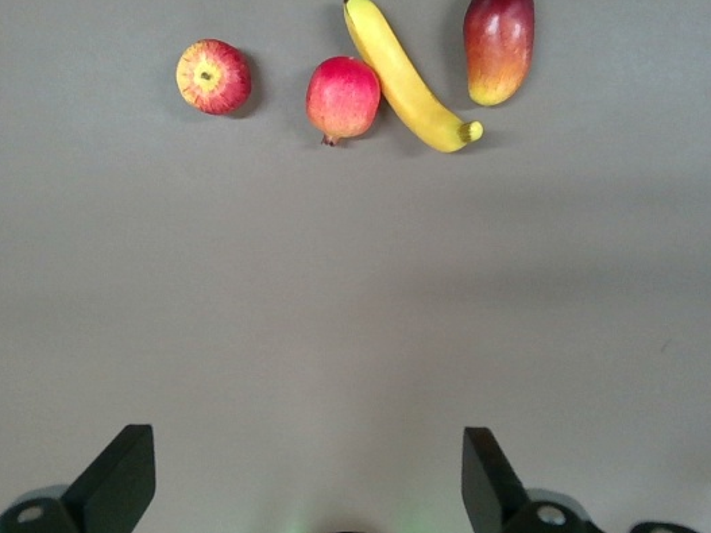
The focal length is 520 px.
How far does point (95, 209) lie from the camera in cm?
59.9

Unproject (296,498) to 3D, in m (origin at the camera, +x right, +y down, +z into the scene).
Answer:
(-0.079, 0.307, 0.692)

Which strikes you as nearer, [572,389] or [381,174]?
[381,174]

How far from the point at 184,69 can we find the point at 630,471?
27.64 inches

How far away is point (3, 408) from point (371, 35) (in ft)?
2.13

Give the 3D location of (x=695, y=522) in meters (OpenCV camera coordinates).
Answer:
(0.436, 0.329, 0.684)

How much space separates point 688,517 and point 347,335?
0.50m

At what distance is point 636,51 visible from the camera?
541mm

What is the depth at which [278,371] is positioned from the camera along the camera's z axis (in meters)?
0.65

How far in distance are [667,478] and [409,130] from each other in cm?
54.2

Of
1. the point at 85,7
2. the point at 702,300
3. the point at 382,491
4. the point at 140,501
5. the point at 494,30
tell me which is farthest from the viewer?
the point at 382,491

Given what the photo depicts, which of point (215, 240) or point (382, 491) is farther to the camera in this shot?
point (382, 491)

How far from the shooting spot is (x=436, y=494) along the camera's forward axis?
0.69 m

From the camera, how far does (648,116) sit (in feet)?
1.83

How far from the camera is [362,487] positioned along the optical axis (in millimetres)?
685

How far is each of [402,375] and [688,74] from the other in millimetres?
451

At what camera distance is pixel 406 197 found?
587 millimetres

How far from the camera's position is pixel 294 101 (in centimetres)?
56.4

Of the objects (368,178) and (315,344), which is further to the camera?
(315,344)

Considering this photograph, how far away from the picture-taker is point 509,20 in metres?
0.48

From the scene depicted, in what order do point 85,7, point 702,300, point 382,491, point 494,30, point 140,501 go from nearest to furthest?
1. point 140,501
2. point 494,30
3. point 85,7
4. point 702,300
5. point 382,491

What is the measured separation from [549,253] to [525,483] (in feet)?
1.00

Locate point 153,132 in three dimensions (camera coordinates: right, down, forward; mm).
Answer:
(-227, -150, 575)
